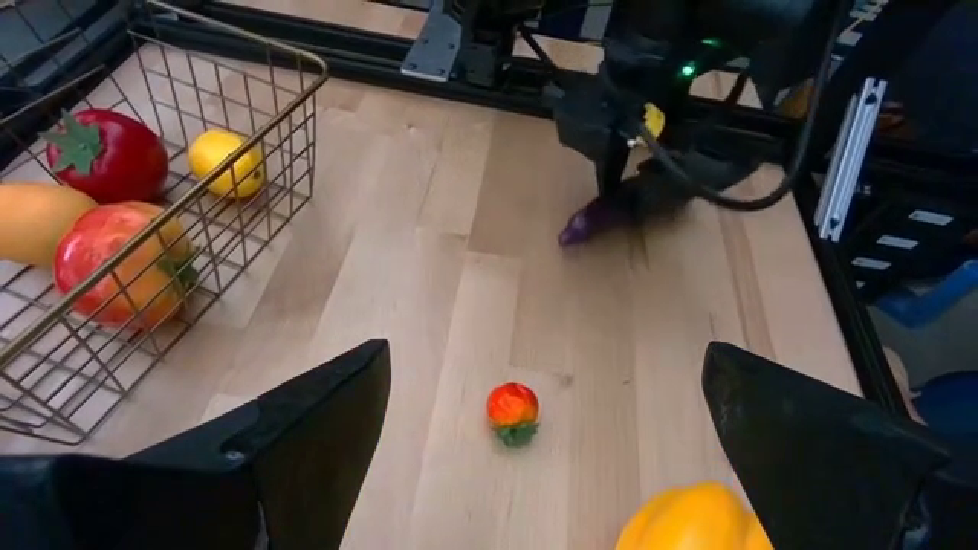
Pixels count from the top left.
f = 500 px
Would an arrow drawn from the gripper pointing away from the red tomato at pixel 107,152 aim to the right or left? right
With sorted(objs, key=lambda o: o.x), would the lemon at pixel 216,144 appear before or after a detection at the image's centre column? before
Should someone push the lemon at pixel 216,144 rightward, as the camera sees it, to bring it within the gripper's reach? yes
